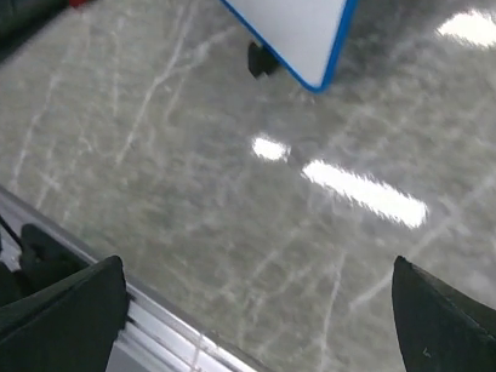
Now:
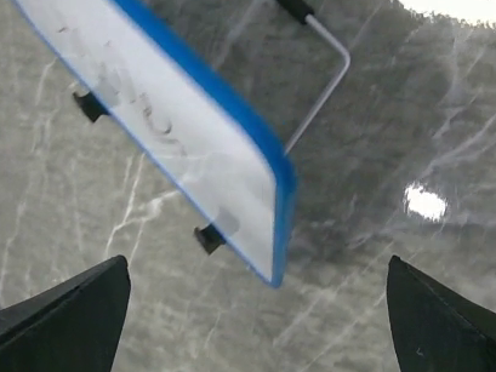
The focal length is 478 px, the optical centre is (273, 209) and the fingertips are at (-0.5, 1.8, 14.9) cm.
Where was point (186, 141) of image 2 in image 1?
out of view
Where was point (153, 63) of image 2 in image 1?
out of view
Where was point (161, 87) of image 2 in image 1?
out of view
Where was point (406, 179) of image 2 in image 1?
out of view
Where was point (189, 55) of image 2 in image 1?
out of view
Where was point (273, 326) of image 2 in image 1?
[307, 153]
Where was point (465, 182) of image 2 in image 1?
out of view
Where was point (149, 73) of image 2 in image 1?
out of view
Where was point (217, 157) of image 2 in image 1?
out of view
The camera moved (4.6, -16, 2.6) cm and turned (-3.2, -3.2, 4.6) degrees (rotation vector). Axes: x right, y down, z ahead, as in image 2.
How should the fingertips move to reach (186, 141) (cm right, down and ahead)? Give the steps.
In image 1: out of view, so can't triangulate
Estimated depth ~ 21.1 cm
Right of the camera = (x - centre x) * depth / focal length = (186 - 273) * 21.1 / 478 = -3.8 cm
Down from the camera = (y - centre y) * depth / focal length = (141 - 209) * 21.1 / 478 = -3.0 cm
From the fingertips = (right, down, depth) - fingertips = (-3.8, -3.0, 21.1) - (-0.5, 1.8, 14.9) = (-3.3, -4.8, 6.2) cm
Would closing now pinch that exact spot? no
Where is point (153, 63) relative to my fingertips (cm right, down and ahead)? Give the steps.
In image 1: out of view, so can't triangulate
Estimated depth ~ 15.8 cm
Right of the camera = (x - centre x) * depth / focal length = (153 - 273) * 15.8 / 478 = -4.0 cm
Down from the camera = (y - centre y) * depth / focal length = (63 - 209) * 15.8 / 478 = -4.8 cm
From the fingertips = (right, down, depth) - fingertips = (-4.0, -4.8, 15.8) - (-0.5, 1.8, 14.9) = (-3.5, -6.6, 0.9) cm
Would closing now pinch that exact spot? no
